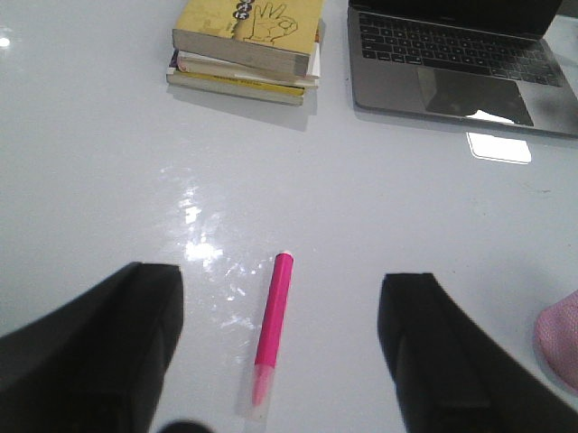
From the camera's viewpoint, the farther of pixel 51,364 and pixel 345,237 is pixel 345,237.
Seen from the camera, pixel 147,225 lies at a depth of 38.7cm.
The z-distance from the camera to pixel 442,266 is 40.9cm.
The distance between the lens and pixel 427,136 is 51.1cm.
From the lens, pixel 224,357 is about 33.1cm away.
